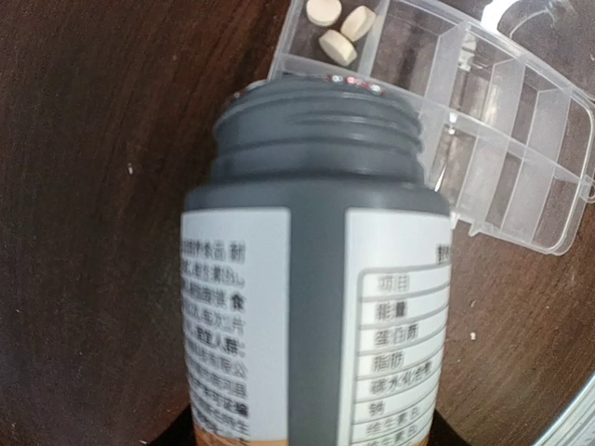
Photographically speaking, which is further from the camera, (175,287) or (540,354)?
(540,354)

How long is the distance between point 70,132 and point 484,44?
0.536 ft

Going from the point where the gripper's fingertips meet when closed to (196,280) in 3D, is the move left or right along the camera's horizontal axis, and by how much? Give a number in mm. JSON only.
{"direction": "left", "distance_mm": 20}

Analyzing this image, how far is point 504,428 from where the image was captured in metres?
0.156

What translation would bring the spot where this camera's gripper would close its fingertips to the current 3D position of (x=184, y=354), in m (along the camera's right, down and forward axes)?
(-0.054, 0.001, 0.031)

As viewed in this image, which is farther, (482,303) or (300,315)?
(482,303)

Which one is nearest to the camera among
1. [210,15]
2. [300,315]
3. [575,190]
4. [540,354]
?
[300,315]

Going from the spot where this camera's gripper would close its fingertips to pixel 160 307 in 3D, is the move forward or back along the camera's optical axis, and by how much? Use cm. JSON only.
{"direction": "forward", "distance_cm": 2.4}

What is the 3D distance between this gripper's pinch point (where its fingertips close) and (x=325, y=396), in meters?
0.056

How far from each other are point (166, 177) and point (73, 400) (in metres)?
0.154

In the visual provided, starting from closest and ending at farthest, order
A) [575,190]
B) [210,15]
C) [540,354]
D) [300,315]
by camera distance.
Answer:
1. [300,315]
2. [210,15]
3. [575,190]
4. [540,354]

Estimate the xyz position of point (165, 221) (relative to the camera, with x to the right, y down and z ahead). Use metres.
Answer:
(-0.051, -0.004, 0.107)

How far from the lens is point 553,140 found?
0.102 metres

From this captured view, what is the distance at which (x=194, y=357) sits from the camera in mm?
53

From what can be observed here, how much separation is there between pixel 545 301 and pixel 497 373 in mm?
47

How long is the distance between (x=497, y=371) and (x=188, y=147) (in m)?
0.182

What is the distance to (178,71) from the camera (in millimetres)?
92

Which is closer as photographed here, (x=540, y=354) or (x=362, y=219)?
(x=362, y=219)

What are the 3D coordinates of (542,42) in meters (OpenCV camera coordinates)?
(0.101, -0.081, 0.090)

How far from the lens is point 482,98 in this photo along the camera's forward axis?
0.097 meters

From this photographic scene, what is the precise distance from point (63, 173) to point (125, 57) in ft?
0.171

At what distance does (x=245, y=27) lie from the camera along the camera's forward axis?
0.089 m

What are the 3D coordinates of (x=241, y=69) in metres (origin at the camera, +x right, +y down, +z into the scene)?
(-0.021, -0.054, 0.093)

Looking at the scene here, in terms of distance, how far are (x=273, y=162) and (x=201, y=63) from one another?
0.067 m

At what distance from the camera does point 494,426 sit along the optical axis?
0.154m

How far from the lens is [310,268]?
44 millimetres

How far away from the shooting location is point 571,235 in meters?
0.116
